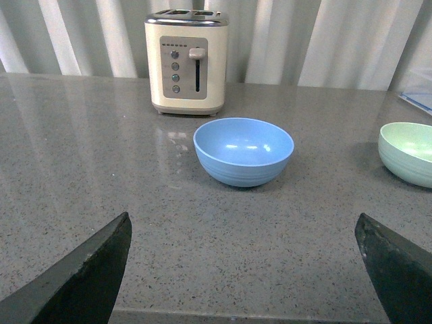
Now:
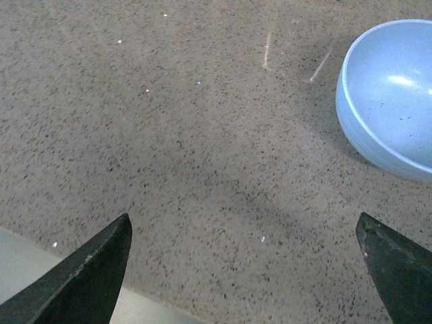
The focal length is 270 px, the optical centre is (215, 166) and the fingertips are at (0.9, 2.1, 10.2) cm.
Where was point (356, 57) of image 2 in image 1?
[200, 138]
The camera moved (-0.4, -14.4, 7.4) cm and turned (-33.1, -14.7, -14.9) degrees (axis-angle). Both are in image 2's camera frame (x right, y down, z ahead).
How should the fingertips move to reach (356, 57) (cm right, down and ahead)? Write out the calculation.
In image 1: (200, 138)
Lens distortion: small
With the camera's turn undone = (200, 138) rotated by (33.1, 14.7, 14.9) degrees = (313, -49)
Disparity in y = -49 − 57 = -106 px
Pixels from centre = -49 − 166 = -215 px
Depth = (focal length × move down − pixels from centre × move ahead) ÷ disparity = (270 × (-14.4) − (-215) × 7.4) ÷ (-106) = (-3888 − (-1591)) ÷ (-106) = -2297 ÷ (-106) = 21.7 cm
Right of the camera ≈ 11.4 cm
Down from the camera ≈ -8.9 cm
Offset = (right, down, depth) − fingertips = (11.4, -8.9, 21.7) − (0.9, 2.1, 10.2) = (10.5, -11.0, 11.5) cm
Between the fingers? no
